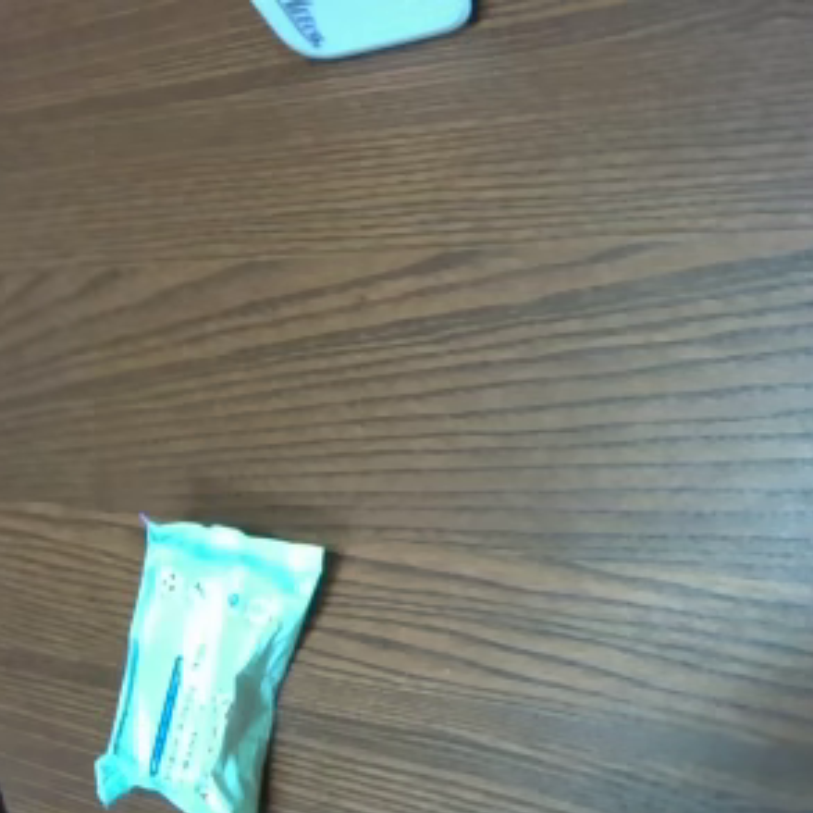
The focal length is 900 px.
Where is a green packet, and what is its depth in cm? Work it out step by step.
Pixel: (231, 581)
Endpoints: (171, 801), (238, 532)
Apparent span = sqrt((238 - 171)^2 + (801 - 532)^2) = 277 px
Physical span: about 11.3 cm
Depth = focal length * physical span / apparent span = 900 * 11.3 / 277 = 36.7 cm
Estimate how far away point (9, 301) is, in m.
0.471
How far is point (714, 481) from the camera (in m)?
0.317
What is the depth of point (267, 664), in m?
0.371
